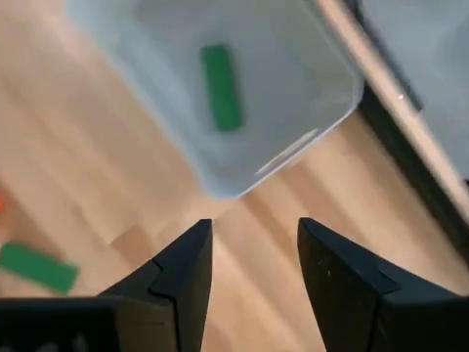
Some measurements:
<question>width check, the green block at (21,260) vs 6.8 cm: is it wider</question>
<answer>No</answer>
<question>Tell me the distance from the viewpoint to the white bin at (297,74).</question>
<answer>29.8 cm</answer>
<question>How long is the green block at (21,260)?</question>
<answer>7.9 cm</answer>
